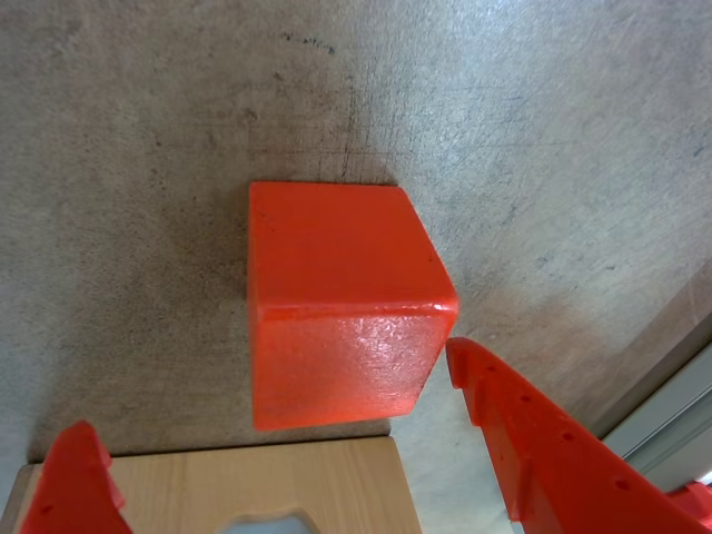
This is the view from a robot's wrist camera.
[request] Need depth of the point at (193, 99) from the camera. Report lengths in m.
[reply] about 0.142 metres
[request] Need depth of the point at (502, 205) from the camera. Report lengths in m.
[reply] about 0.176 metres
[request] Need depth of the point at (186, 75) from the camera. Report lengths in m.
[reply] about 0.139 metres
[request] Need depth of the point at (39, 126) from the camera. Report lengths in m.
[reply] about 0.139 metres
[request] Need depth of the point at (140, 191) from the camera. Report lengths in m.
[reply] about 0.153 metres
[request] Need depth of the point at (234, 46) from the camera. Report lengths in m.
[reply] about 0.138 metres
